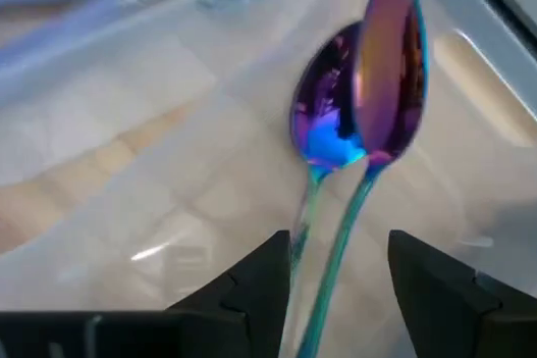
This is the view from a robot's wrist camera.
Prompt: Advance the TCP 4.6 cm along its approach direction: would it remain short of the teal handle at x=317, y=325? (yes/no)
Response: no

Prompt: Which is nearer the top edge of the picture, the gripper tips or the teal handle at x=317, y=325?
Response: the gripper tips

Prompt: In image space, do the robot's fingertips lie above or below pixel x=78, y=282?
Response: above

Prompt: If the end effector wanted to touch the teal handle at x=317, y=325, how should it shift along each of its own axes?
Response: 0.9 cm left; 6.7 cm down; 3.3 cm forward

